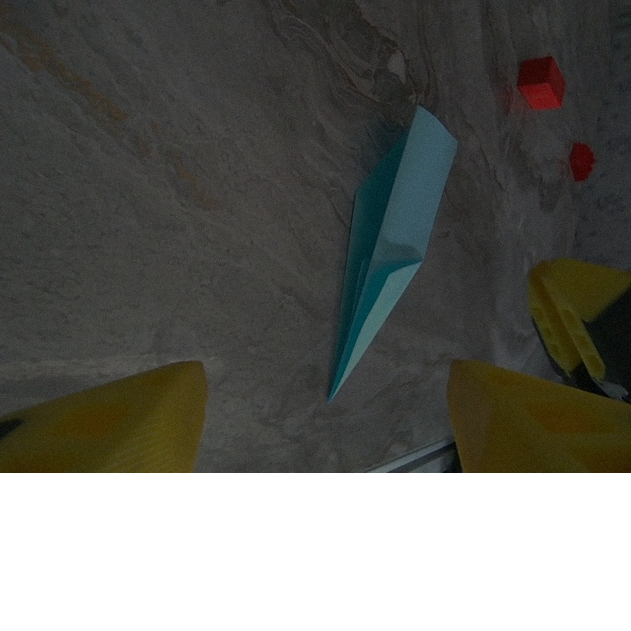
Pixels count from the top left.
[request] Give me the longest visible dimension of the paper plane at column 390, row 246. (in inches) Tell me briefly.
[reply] around 7.5 inches
